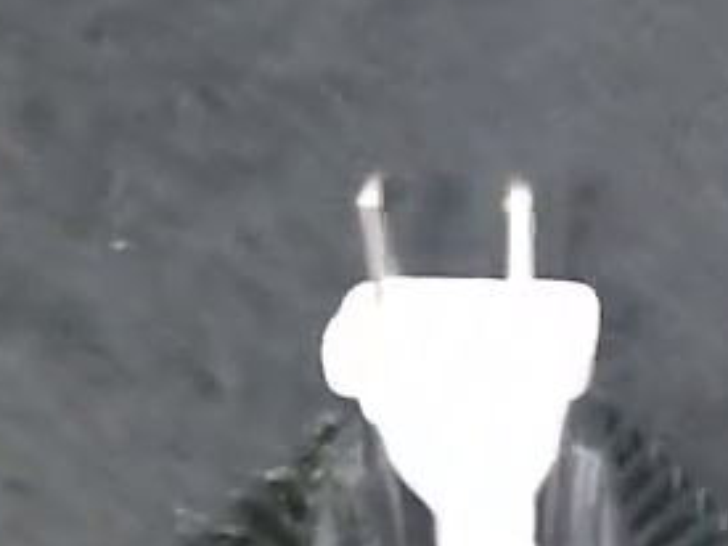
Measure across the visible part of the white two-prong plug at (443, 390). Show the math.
Real span ~ 2.4 cm
Endpoints: (323, 359), (564, 421)
Span in the image = sqrt((564 - 323)**2 + (421 - 359)**2) = 249 px
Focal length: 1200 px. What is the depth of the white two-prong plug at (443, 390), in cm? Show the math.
Distance from the camera = focal length * real span / span in the image = 1200 * 2.4 / 249 = 11.6 cm
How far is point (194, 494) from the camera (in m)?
0.123
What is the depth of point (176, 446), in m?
0.121
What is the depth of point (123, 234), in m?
0.112
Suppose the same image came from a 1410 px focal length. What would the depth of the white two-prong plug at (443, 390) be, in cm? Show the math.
Distance from the camera = focal length * real span / span in the image = 1410 * 2.4 / 249 = 13.6 cm
